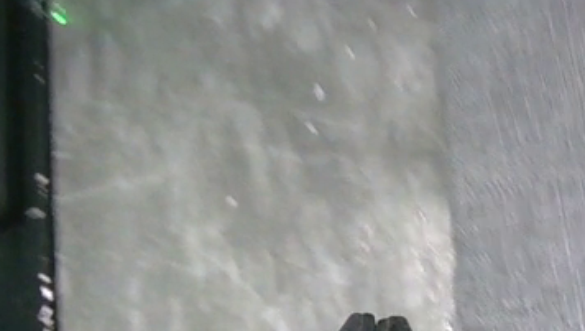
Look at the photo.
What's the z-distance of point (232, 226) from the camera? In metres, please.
0.231
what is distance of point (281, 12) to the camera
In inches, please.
9.4
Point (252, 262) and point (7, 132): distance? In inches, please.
4.8
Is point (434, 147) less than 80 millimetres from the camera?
no
